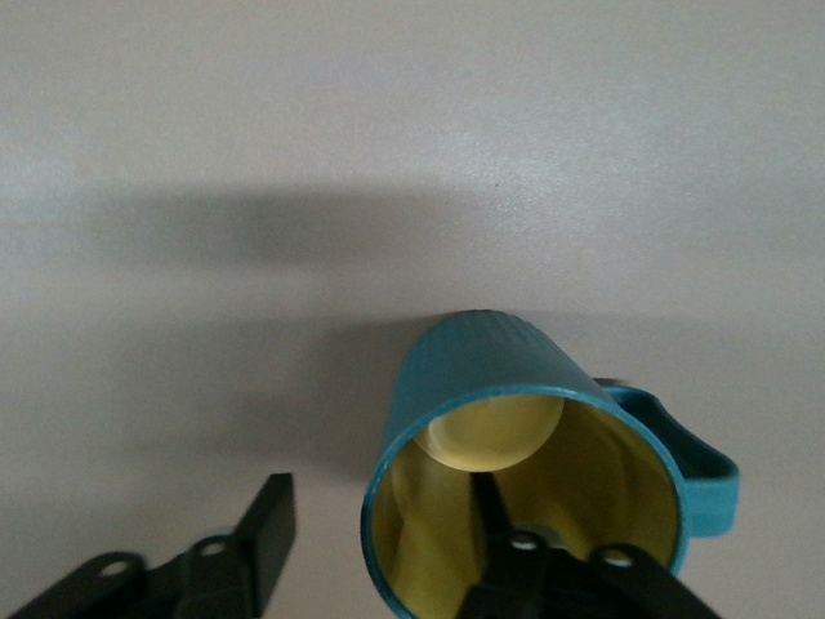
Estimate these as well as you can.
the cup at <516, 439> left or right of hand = right
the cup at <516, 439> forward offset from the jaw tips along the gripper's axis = 5.0 cm
